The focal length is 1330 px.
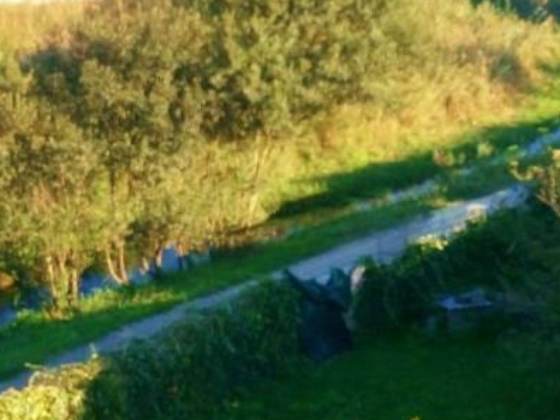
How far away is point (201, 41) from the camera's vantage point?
749 inches

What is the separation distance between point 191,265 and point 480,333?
5291mm

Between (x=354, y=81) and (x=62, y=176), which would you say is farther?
(x=354, y=81)

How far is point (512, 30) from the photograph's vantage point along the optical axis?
33054mm

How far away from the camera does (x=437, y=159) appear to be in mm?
23899

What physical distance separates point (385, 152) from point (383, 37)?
4.61 meters

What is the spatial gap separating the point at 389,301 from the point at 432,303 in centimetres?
49

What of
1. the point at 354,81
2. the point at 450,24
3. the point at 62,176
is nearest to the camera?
the point at 62,176

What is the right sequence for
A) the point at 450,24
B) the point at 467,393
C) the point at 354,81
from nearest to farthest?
the point at 467,393 < the point at 354,81 < the point at 450,24

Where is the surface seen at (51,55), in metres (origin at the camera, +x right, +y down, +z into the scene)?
(-3.16, -2.14, 18.41)

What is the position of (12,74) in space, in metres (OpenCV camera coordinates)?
(-3.48, -1.77, 17.29)

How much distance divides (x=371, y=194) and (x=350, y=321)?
8.23 metres

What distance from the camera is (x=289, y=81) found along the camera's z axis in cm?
1962

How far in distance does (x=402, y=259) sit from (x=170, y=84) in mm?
4519

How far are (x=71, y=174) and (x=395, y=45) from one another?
22.2 ft

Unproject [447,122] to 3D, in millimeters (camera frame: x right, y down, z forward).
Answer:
(3443, -1803, 27271)

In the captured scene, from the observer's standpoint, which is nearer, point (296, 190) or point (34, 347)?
point (34, 347)

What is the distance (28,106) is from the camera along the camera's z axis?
1682 centimetres

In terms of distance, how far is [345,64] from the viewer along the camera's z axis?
2044 centimetres

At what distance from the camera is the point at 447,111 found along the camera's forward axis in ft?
90.6

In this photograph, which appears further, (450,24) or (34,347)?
(450,24)

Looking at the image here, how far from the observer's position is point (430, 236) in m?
16.5

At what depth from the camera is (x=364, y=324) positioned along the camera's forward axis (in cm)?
1517
